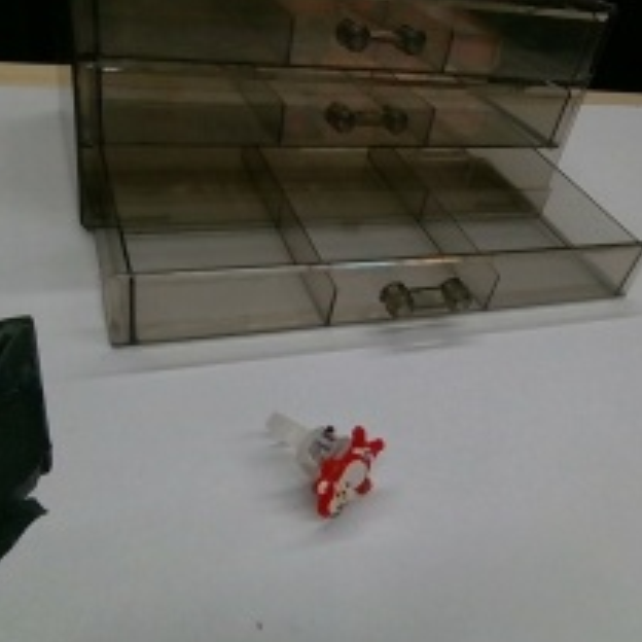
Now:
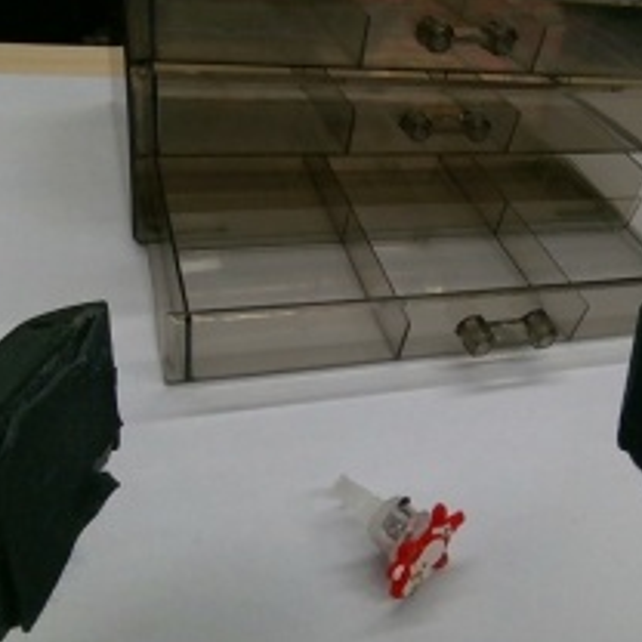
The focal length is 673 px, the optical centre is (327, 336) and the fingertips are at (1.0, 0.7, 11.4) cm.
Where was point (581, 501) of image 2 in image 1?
[493, 439]
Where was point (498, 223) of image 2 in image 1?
[421, 212]
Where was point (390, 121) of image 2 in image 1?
[317, 115]
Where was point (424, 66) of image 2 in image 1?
[345, 64]
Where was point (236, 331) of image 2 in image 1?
[177, 296]
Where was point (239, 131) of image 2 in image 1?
[178, 122]
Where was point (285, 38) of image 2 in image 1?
[218, 37]
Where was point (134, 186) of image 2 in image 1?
[81, 180]
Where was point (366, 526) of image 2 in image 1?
[296, 455]
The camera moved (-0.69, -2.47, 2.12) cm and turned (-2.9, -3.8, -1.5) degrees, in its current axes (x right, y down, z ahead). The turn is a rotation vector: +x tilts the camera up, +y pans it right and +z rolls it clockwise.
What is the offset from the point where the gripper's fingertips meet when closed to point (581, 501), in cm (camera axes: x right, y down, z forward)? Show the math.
Same point in image 1: (493, 439)
Lens distortion: small
With the camera's turn undone = (493, 439) rotated by (2.9, 3.8, 1.5) degrees = (538, 411)
Parallax in y = 411 - 501 = -90 px
Pixels from centre = 411 - 336 = 75 px
Depth = (focal length * move down - pixels from centre * move ahead) / parallax = (673 * (-2.47) - 75 * 2.12) / (-90) = (-1662.31 - 159) / (-90) = -1821.31 / (-90) = 20.2 cm
Right of the camera = (x - centre x) * depth / focal length = (581 - 327) * 20.2 / 673 = 7.6 cm
Down from the camera = (y - centre y) * depth / focal length = (501 - 336) * 20.2 / 673 = 5.0 cm
From the fingertips = (right, down, depth) - fingertips = (7.6, 5.0, 20.2) - (1.0, 0.7, 11.4) = (6.6, 4.3, 8.8) cm
Would closing now pinch that exact spot? no
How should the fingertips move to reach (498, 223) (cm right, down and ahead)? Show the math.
Same point in image 1: (421, 212)
Lens distortion: small
With the camera's turn undone = (421, 212) rotated by (2.9, 3.8, 1.5) degrees = (472, 178)
Parallax in y = 178 - 223 = -45 px
Pixels from centre = 178 - 336 = -158 px
Depth = (focal length * move down - pixels from centre * move ahead) / parallax = (673 * (-2.47) - (-158) * 2.12) / (-45) = (-1662.31 - (-334.96)) / (-45) = -1327.35 / (-45) = 29.5 cm
Right of the camera = (x - centre x) * depth / focal length = (498 - 327) * 29.5 / 673 = 7.5 cm
Down from the camera = (y - centre y) * depth / focal length = (223 - 336) * 29.5 / 673 = -5.0 cm
From the fingertips = (right, down, depth) - fingertips = (7.5, -5.0, 29.5) - (1.0, 0.7, 11.4) = (6.5, -5.7, 18.1) cm
Would closing now pinch that exact spot? no
